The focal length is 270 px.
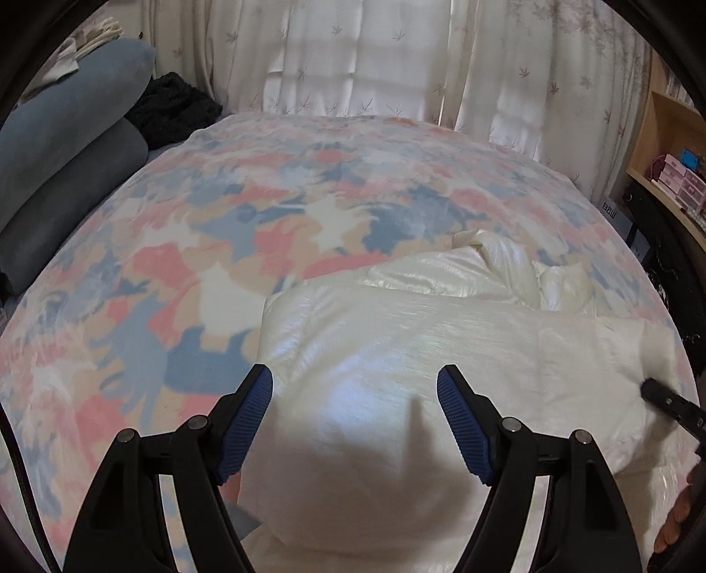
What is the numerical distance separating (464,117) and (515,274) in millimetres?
1030

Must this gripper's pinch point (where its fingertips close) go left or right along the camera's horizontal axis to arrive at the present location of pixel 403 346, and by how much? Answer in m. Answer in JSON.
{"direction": "right", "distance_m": 0.038}

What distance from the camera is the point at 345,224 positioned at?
38.3 centimetres

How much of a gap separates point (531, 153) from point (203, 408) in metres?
1.461

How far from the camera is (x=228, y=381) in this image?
0.219 m

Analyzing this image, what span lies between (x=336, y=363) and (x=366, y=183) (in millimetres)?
381

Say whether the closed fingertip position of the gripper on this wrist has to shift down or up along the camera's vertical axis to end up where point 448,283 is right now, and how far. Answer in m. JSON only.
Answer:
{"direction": "up", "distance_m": 0.050}

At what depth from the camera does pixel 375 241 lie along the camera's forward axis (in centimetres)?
36.3

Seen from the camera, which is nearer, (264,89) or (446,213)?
(446,213)

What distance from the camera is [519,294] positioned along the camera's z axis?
26.4 centimetres

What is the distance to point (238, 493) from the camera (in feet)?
0.494

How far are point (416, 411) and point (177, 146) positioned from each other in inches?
38.33

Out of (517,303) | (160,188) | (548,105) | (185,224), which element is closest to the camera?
(517,303)

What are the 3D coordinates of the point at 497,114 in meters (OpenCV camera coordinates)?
(0.629, -0.802, 0.853)

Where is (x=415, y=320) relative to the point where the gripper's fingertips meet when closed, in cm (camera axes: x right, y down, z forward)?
(5.1, -1.7, 8.4)

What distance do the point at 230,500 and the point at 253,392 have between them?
0.135 m

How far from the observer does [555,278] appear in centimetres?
28.9

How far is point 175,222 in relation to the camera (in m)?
0.367

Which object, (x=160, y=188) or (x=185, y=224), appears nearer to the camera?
(x=185, y=224)

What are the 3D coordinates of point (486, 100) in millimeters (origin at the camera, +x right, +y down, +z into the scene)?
(566, -840, 815)

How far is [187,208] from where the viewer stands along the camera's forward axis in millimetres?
393

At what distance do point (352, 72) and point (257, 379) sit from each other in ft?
3.963

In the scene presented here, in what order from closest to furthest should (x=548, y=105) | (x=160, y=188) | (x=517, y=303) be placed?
(x=517, y=303) < (x=160, y=188) < (x=548, y=105)

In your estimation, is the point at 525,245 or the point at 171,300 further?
the point at 525,245

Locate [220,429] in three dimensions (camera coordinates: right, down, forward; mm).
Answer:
(-40, 40, 69)

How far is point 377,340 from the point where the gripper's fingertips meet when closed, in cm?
7.3

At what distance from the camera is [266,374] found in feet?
0.364
